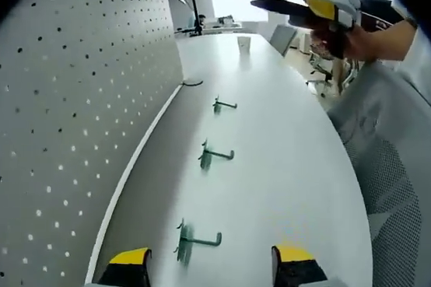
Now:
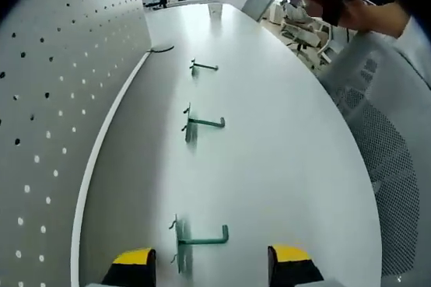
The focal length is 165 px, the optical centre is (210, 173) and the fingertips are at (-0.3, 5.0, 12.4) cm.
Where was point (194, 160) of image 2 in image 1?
[205, 182]
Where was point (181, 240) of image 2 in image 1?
[184, 237]
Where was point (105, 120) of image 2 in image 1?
[135, 151]
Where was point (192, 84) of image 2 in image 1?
[213, 120]
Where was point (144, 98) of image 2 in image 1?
[172, 131]
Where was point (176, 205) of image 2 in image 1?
[186, 213]
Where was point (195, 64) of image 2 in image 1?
[218, 102]
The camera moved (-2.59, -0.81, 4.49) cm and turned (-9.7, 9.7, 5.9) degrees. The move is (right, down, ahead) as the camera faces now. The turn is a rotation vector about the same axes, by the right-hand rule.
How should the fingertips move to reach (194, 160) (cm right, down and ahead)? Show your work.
Match in image 1: (205, 182)
Lens distortion: small
With the camera's turn undone = (205, 182) rotated by (9.7, -9.7, -5.9) degrees = (176, 156)
Parallax in x = 176 − 194 = -18 px
Pixels from centre = 176 − 210 = -34 px
Depth = (focal length × move right − pixels from centre × move ahead) / parallax = (165 × (-2.59) − (-34) × 4.49) / (-18) = (-427.35 − (-152.66)) / (-18) = -274.69 / (-18) = 15.3 cm
Right of the camera = (x − centre x) × depth / focal length = (194 − 210) × 15.3 / 165 = -1.5 cm
Down from the camera = (y − centre y) × depth / focal length = (160 − 173) × 15.3 / 165 = -1.2 cm
From the fingertips = (right, down, depth) − fingertips = (-1.5, -1.2, 15.3) − (-0.3, 5.0, 12.4) = (-1.2, -6.2, 2.9) cm
Between the fingers? no
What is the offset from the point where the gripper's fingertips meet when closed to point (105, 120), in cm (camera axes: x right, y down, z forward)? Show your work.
Match in image 1: (135, 151)
Lens distortion: too large to triangulate
Depth by eye ≈ 18.1 cm
Right of the camera ≈ -14.1 cm
Down from the camera ≈ -7.0 cm
From the fingertips = (right, down, depth) − fingertips = (-14.1, -7.0, 18.1) − (-0.3, 5.0, 12.4) = (-13.8, -12.0, 5.7) cm
Between the fingers? no
